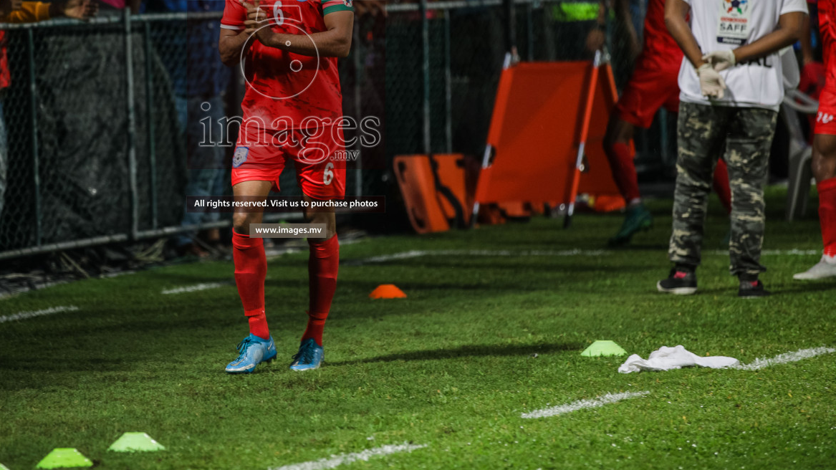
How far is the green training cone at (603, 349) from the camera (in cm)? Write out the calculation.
Edges: (581, 352), (626, 352)
Actual size ≈ 22.1 cm
Size in the image = 626 - 581 = 45 px
Focal length ≈ 3190 px
Distance = focal length · actual size / size in the image = 3190 · 22.1 / 45 = 1566.6 cm
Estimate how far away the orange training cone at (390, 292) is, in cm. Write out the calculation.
Edges: (369, 295), (406, 294)
Actual size ≈ 23.5 cm
Size in the image = √((406 - 369)² + (295 - 294)²) = 37 px
Distance = focal length · actual size / size in the image = 3190 · 23.5 / 37 = 2026.1 cm
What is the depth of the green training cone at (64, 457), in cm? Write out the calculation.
Edges: (35, 467), (92, 463)
Actual size ≈ 20.8 cm
Size in the image = √((92 - 35)² + (467 - 463)²) = 57 px
Distance = focal length · actual size / size in the image = 3190 · 20.8 / 57 = 1164.1 cm
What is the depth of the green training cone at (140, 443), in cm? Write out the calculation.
Edges: (108, 447), (165, 447)
Actual size ≈ 21.3 cm
Size in the image = 165 - 108 = 57 px
Distance = focal length · actual size / size in the image = 3190 · 21.3 / 57 = 1192.1 cm
